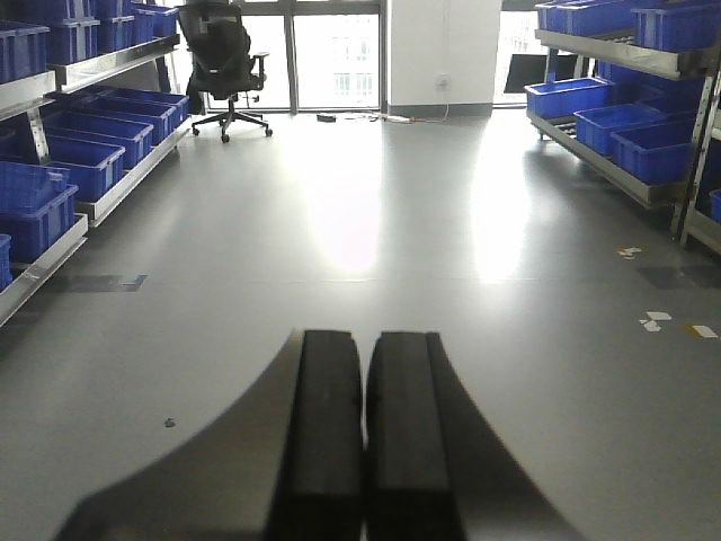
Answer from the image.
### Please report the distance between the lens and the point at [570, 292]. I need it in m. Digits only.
2.00

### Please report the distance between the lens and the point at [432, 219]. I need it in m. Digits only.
2.64

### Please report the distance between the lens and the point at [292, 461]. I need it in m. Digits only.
0.08

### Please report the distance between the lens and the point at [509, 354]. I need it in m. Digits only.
1.67

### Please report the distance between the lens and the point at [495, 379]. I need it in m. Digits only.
1.56

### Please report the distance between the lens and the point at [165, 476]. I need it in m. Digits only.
0.07

